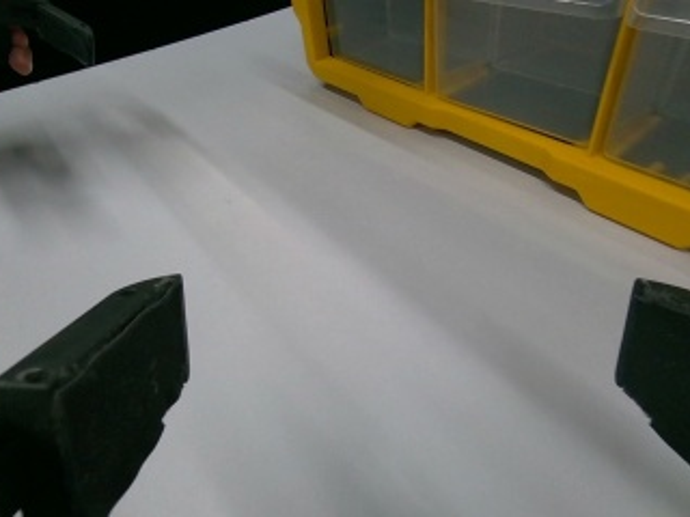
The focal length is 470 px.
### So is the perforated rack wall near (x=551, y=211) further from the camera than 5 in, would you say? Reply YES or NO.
The camera can't see the perforated rack wall from here.

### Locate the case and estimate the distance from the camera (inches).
(x=589, y=162), 9.5 in

